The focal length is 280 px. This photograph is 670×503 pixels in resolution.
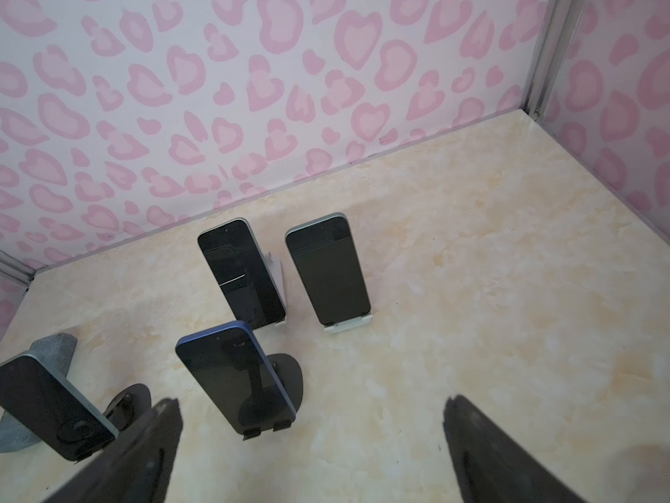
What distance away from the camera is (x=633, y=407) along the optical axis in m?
0.29

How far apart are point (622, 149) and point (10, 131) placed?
0.97 m

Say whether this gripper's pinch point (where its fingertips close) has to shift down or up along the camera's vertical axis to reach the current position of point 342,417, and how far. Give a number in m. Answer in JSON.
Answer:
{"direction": "down", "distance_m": 0.130}

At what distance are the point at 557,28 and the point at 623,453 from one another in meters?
0.52

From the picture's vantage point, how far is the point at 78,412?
300 millimetres

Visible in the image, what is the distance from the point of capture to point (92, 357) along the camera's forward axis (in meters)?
0.45

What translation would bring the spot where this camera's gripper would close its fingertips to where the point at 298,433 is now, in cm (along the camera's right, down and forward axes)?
(-3.6, 15.0, 23.6)

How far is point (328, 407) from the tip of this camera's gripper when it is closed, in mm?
275

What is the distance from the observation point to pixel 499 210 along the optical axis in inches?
17.34

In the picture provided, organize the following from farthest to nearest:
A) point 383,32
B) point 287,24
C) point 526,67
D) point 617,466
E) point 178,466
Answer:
1. point 526,67
2. point 383,32
3. point 287,24
4. point 178,466
5. point 617,466

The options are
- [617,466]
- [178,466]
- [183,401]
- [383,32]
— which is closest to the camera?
[617,466]

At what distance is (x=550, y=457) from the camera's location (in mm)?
283

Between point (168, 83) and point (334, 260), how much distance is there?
1.276ft

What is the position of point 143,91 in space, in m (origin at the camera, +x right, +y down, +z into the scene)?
(-0.312, -0.242, 0.430)

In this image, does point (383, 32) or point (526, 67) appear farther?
point (526, 67)

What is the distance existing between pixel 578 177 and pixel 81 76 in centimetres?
75.5

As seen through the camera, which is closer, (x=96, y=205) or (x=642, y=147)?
(x=642, y=147)

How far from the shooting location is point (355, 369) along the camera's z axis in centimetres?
35.7

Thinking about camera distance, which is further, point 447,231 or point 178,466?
point 447,231

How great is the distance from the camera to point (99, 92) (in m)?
0.42

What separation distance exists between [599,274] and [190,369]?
46.8cm

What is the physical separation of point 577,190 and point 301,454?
1.620ft

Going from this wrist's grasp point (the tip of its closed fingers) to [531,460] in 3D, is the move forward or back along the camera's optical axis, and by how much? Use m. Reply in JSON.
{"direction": "back", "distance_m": 0.024}

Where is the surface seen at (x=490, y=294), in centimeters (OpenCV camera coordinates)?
(19.5, 5.1, 37.6)

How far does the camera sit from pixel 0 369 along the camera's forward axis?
0.26 metres

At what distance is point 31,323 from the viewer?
1.735ft

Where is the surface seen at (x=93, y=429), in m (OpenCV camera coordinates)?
(-0.292, 0.201, 0.312)
